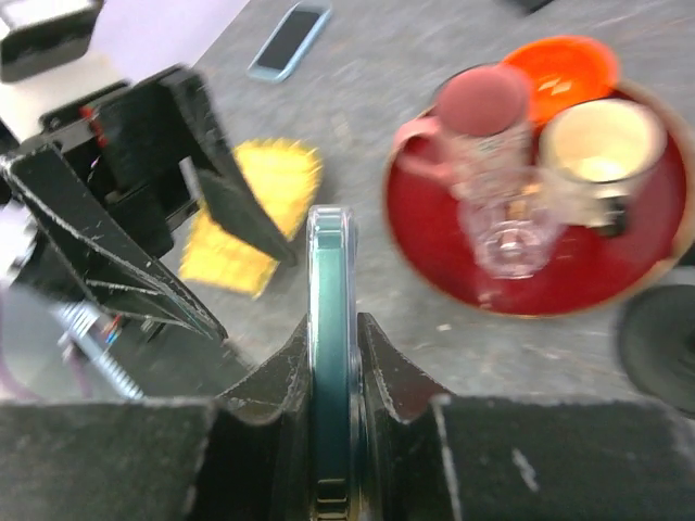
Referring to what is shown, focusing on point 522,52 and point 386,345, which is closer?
point 386,345

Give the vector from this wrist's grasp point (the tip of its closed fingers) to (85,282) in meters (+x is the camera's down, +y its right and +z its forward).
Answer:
(-0.010, -0.134, 0.071)

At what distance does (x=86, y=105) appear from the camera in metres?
0.205

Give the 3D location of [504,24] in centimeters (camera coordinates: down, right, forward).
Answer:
(-31.8, 21.3, 56.4)

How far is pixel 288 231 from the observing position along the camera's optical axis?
0.507m

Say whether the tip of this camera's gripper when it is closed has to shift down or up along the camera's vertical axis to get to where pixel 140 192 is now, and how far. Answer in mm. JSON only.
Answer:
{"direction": "up", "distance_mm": 60}

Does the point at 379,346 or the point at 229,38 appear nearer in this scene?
the point at 379,346

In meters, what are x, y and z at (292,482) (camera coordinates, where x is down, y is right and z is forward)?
(0.032, -0.008, 0.061)

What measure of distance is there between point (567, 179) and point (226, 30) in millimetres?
682

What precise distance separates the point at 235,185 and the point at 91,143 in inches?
2.93

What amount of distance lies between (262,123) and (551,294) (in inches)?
18.47

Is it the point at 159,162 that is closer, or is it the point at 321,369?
the point at 321,369

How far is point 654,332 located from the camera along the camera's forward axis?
0.355 m

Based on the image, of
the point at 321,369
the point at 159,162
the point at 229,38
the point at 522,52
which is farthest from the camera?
the point at 229,38

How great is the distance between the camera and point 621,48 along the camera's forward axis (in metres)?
0.492

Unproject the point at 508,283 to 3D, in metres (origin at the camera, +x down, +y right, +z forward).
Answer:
(0.022, 0.163, 0.423)

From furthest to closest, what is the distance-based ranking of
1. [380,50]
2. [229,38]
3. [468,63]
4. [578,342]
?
[229,38] → [380,50] → [468,63] → [578,342]

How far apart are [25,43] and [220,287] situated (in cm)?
39.0

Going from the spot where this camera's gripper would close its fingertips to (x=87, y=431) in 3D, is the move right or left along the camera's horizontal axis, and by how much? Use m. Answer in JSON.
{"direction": "left", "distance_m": 0.018}

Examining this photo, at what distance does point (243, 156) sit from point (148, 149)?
369mm

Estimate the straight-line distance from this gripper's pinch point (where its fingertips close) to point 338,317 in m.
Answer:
0.052

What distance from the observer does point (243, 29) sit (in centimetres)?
75.8

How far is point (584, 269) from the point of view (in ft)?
1.326

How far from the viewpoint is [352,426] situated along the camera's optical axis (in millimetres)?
93

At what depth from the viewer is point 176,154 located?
0.804 ft

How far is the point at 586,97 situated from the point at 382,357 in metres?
0.451

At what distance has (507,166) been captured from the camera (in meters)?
0.401
